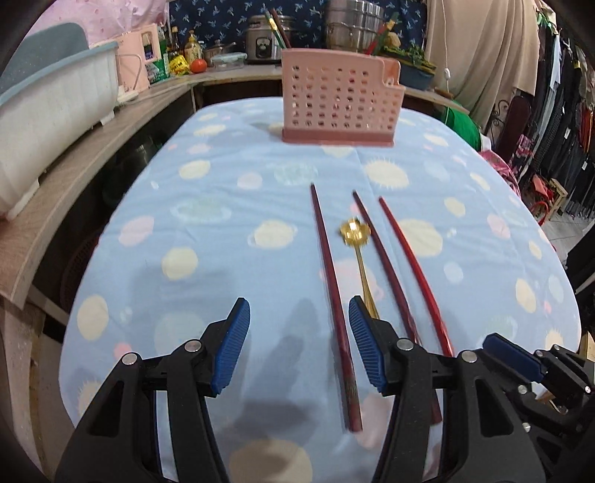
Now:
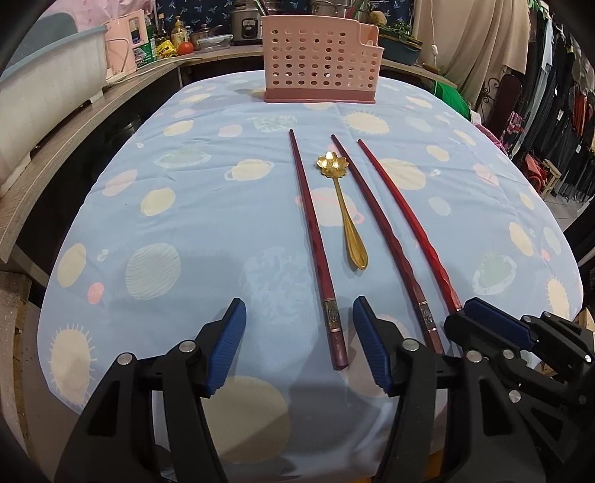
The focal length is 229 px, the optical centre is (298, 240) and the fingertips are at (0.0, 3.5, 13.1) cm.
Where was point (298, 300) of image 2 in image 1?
[321, 376]
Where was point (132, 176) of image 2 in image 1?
[149, 225]
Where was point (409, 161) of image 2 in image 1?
[427, 220]
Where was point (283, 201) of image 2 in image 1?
[307, 276]
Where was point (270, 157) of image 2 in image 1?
[293, 219]
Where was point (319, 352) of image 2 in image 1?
[337, 418]
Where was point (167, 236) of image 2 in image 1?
[194, 307]
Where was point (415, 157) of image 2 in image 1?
[433, 215]
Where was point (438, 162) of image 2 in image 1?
[454, 219]
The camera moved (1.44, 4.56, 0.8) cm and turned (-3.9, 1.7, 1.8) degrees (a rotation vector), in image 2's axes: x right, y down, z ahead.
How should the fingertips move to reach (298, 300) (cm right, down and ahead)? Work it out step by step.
In image 1: (321, 376)
Lens distortion: too large to triangulate
Estimated depth: about 12.8 cm
Right of the camera = (x - centre x) * depth / focal length = (298 - 298) * 12.8 / 229 = 0.0 cm
Down from the camera = (y - centre y) * depth / focal length = (300 - 240) * 12.8 / 229 = 3.4 cm
From the fingertips = (right, down, depth) - fingertips = (0.0, 3.4, 12.8) - (0.0, 3.5, 13.1) = (0.0, -0.1, -0.3) cm
Would closing now pinch that exact spot? yes
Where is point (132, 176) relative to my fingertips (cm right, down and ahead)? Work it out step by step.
In image 1: (149, 225)
Lens distortion: too large to triangulate
Estimated depth: about 19.7 cm
Right of the camera: about -18.3 cm
Down from the camera: about -7.1 cm
From the fingertips = (right, down, depth) - fingertips = (-18.3, -7.1, 19.7) - (0.0, 3.5, 13.1) = (-18.3, -10.6, 6.6) cm
Would closing now pinch that exact spot? no
